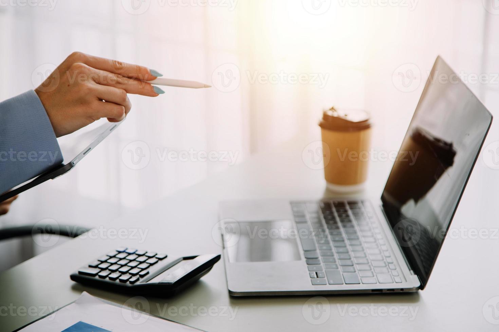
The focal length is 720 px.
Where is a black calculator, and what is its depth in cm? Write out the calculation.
Position in the image: (144, 272)
Edges: (71, 275), (210, 269)
Span in the image = √((210 - 71)² + (275 - 269)²) = 139 px
True span ≈ 15.3 cm
Distance from the camera = focal length · true span / span in the image = 720 · 15.3 / 139 = 79.3 cm
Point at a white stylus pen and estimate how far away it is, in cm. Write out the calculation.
Position in the image: (178, 83)
Edges: (148, 81), (211, 86)
Span in the image = √((211 - 148)² + (86 - 81)²) = 63 px
True span ≈ 7.3 cm
Distance from the camera = focal length · true span / span in the image = 720 · 7.3 / 63 = 83.4 cm
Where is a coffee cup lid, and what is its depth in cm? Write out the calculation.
Position in the image: (345, 120)
Edges: (321, 119), (370, 121)
Span in the image = √((370 - 321)² + (121 - 119)²) = 49 px
True span ≈ 7.0 cm
Distance from the camera = focal length · true span / span in the image = 720 · 7.0 / 49 = 102.9 cm
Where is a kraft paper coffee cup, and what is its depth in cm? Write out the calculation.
Position in the image: (346, 148)
Edges: (346, 109), (347, 192)
Span in the image = √((347 - 346)² + (192 - 109)²) = 83 px
True span ≈ 11.9 cm
Distance from the camera = focal length · true span / span in the image = 720 · 11.9 / 83 = 103.2 cm
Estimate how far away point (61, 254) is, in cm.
85.7
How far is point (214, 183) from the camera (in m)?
1.083
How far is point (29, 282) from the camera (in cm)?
79.7
